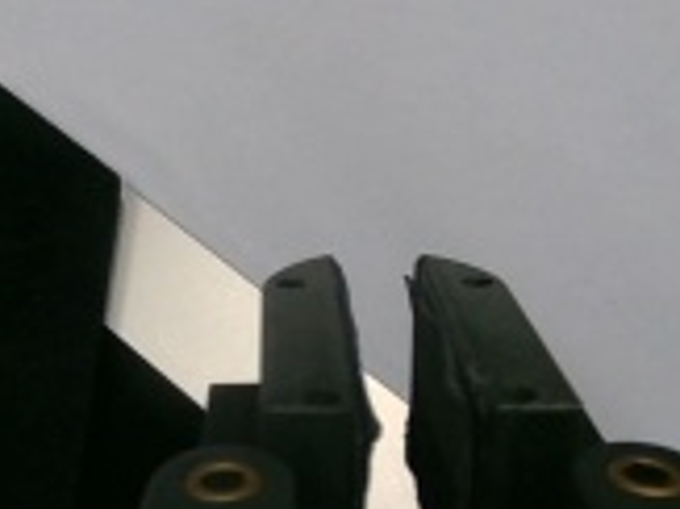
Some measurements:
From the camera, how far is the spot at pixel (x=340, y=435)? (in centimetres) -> 7 cm
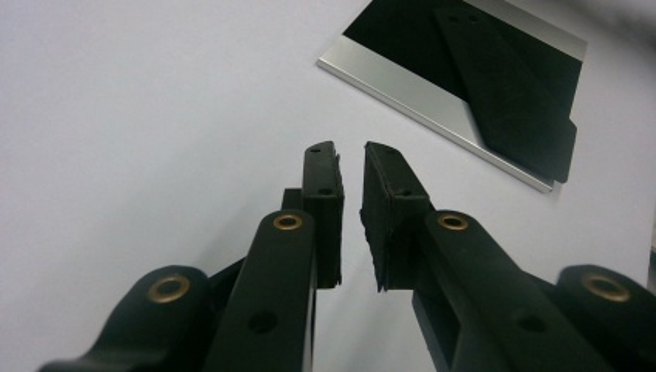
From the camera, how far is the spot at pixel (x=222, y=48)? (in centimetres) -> 21 cm
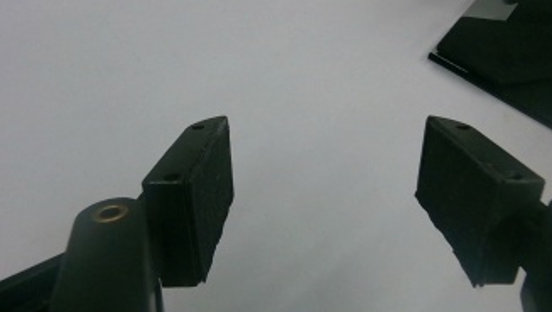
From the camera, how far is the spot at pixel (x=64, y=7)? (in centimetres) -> 25 cm
